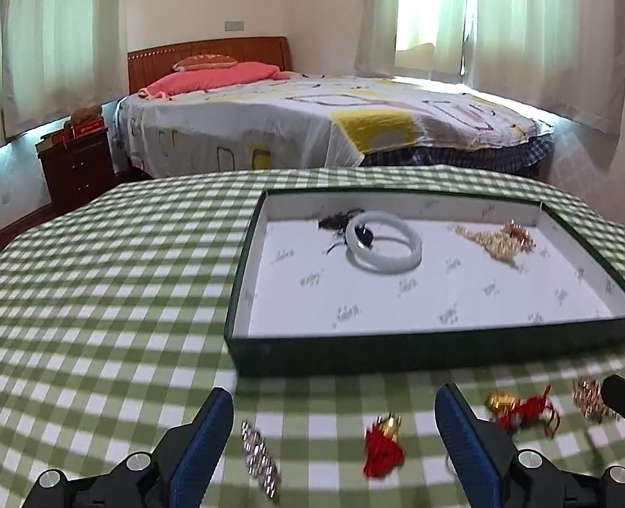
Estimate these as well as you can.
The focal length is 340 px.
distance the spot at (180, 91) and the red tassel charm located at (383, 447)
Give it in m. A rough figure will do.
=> About 2.11 m
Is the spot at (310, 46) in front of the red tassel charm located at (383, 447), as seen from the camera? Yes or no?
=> No
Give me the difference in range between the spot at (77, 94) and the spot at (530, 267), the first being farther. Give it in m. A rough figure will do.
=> About 1.38 m
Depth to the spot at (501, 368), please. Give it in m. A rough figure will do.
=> About 0.19 m
